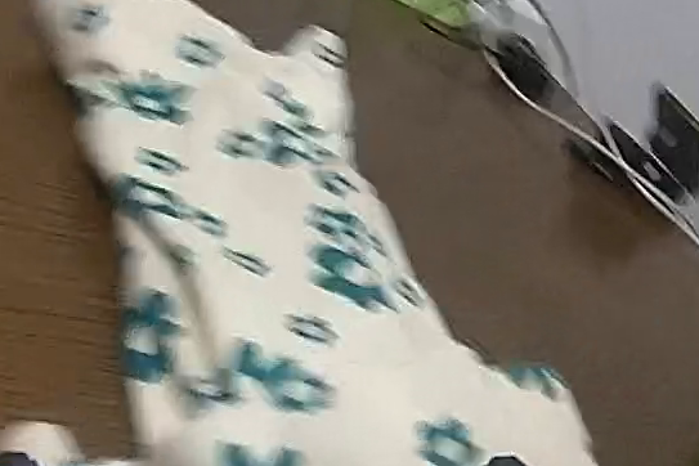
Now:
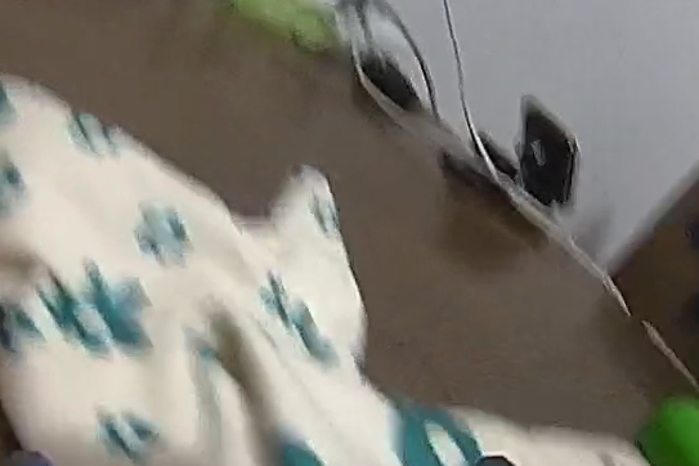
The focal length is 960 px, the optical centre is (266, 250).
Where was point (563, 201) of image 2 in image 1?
[693, 190]
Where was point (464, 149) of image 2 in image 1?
[590, 135]
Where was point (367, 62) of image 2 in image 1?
[500, 45]
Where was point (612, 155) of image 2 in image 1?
out of view
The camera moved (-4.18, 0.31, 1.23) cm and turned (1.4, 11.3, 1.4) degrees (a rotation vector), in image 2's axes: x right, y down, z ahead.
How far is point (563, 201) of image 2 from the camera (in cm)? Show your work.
Same point in image 1: (693, 190)
Lens distortion: too large to triangulate
Depth by eye ≈ 71.3 cm
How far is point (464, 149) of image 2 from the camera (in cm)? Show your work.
Same point in image 1: (590, 135)
Lens distortion: too large to triangulate
Depth by eye ≈ 70.7 cm
